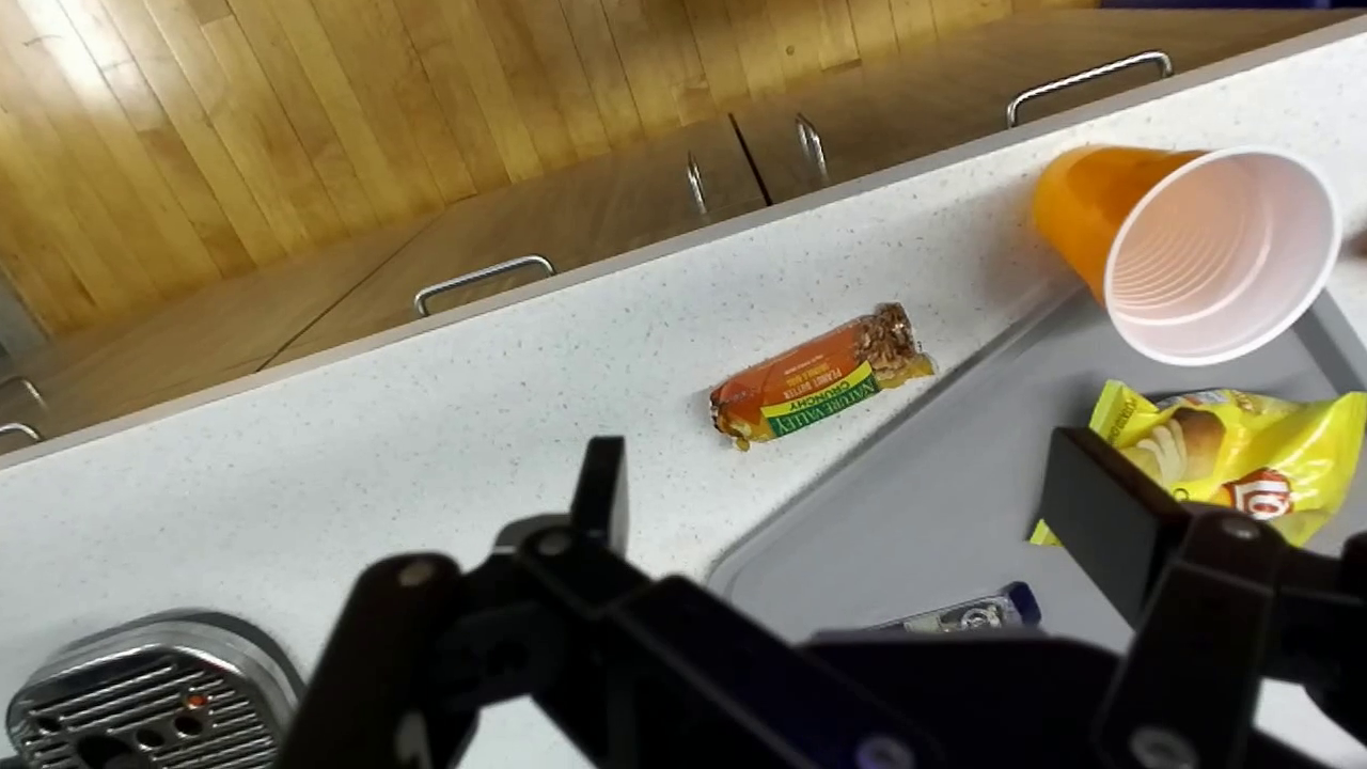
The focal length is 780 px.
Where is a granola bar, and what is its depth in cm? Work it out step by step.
Position in the image: (818, 379)
Edges: (713, 419), (913, 336)
Size in pixels = sqrt((913 - 713)**2 + (419 - 336)**2) = 217 px
Physical size ~ 12.3 cm
Depth = focal length * physical size / size in pixels = 780 * 12.3 / 217 = 44.2 cm
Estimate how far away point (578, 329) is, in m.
0.46
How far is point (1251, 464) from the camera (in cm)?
43.8
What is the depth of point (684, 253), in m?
0.44
